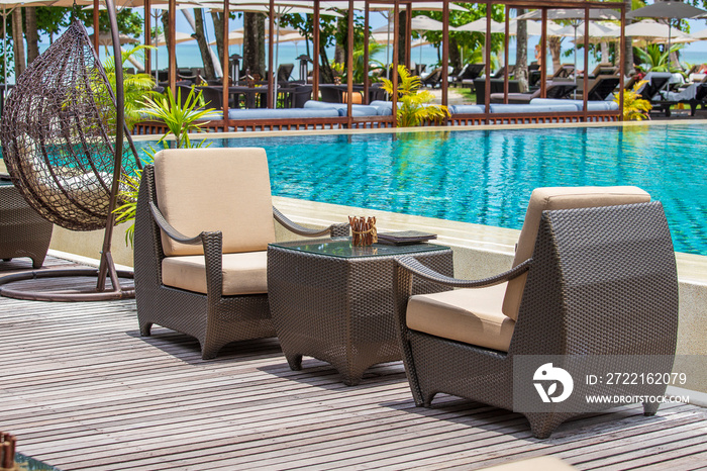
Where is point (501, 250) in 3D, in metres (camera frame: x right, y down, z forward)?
(0.70, 0.07, 4.75)

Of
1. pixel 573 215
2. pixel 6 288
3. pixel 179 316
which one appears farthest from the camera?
pixel 6 288

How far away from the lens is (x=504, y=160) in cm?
1169

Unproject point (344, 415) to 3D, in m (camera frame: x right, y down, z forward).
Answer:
(-0.03, 0.67, 3.70)

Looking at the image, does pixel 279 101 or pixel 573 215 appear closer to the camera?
pixel 573 215

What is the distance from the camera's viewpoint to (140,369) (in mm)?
4418

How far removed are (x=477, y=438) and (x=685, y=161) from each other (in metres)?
9.24

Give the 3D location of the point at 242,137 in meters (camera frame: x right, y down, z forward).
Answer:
(-1.44, -1.27, 13.02)

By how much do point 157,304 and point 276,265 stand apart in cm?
91

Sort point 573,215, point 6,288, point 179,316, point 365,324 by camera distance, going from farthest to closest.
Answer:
point 6,288 → point 179,316 → point 365,324 → point 573,215

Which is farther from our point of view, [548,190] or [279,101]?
[279,101]

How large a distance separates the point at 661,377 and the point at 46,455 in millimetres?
2164

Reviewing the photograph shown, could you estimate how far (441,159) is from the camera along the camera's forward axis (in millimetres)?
11578

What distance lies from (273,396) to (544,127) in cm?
1352

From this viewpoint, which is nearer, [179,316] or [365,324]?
[365,324]

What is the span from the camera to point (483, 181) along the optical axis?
32.0 ft

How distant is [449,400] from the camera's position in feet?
12.9

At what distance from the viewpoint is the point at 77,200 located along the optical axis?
241 inches

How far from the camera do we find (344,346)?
4.08m

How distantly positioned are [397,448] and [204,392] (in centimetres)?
102

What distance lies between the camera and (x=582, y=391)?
3410 mm

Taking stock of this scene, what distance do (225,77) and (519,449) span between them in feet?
39.1

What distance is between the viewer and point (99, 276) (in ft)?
19.9
